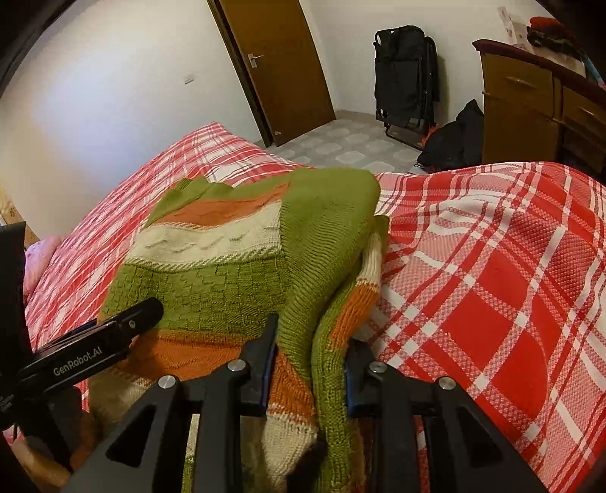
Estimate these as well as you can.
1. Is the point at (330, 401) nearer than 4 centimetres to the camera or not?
no
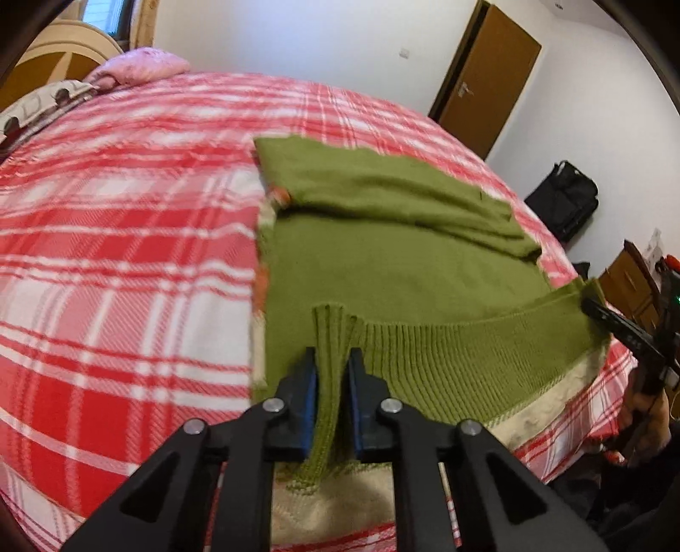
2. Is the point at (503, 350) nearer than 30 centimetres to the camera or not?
yes
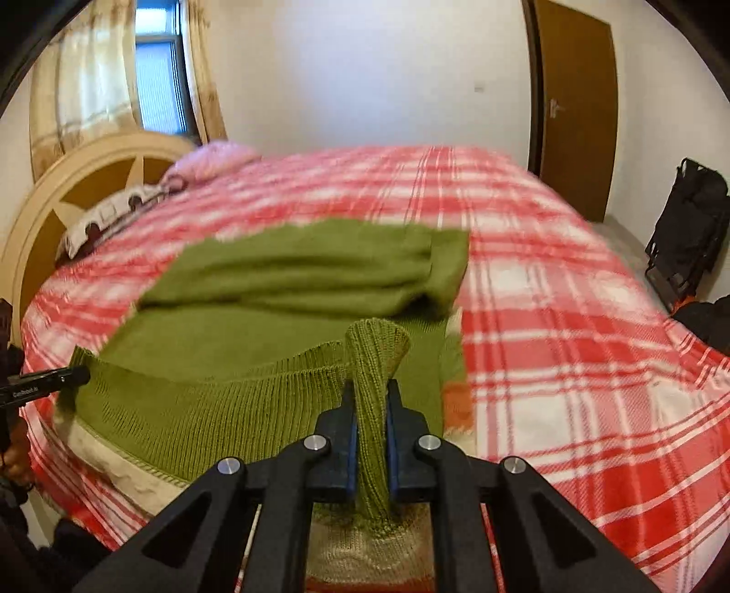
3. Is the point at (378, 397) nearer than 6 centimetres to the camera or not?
no
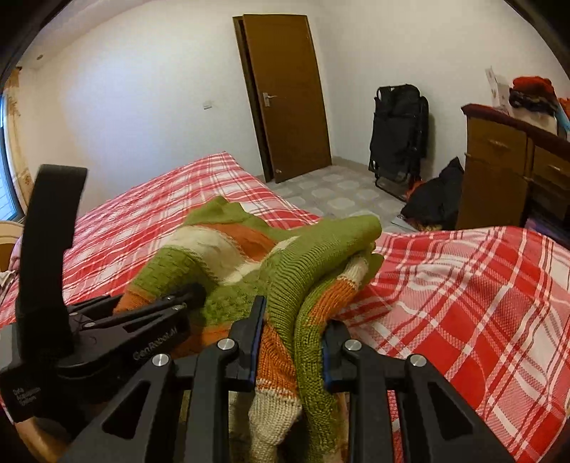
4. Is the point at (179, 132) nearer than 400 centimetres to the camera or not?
yes
